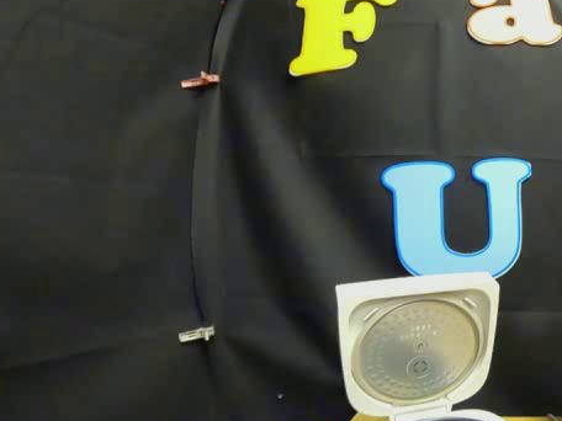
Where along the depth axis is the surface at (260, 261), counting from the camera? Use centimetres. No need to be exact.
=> 102 cm.
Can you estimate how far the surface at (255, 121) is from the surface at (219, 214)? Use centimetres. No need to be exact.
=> 29 cm.
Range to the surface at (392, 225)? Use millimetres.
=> 880 mm.
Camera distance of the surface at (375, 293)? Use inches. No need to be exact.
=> 20 in.
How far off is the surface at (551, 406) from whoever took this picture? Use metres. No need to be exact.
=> 0.64 m.
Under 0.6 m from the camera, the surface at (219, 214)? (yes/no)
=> No.
